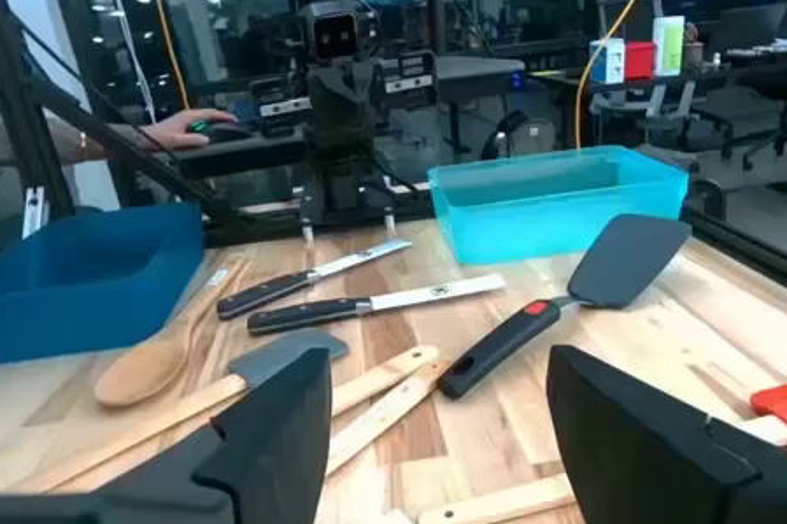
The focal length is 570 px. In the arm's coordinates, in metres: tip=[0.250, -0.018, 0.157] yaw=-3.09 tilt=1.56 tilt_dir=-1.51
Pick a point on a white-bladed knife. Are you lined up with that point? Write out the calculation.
White-bladed knife: pixel (319, 312)
Where the gripper would land if lowered vertically: below the image
Offset right in the image ~ -0.102 m
Offset up in the image ~ 0.372 m
Image right, in the arm's axes = (cos(yaw), sin(yaw)) = (cos(-3.09), sin(-3.09)) = (-0.999, -0.052)
Image up, in the arm's axes = (-sin(yaw), cos(yaw)) = (0.052, -0.999)
Move = offset right * image right + offset up * image up = -0.102 * (-0.999, -0.052) + 0.372 * (0.052, -0.999) = (0.121, -0.366) m
Target = tip + move = (0.250, -0.018) + (0.121, -0.366) = (0.371, -0.384) m
Distance to move = sqrt(0.121**2 + (-0.366)**2) = 0.385 m
Lined up (within 0.02 m)? 0.385 >= 0.02, so no
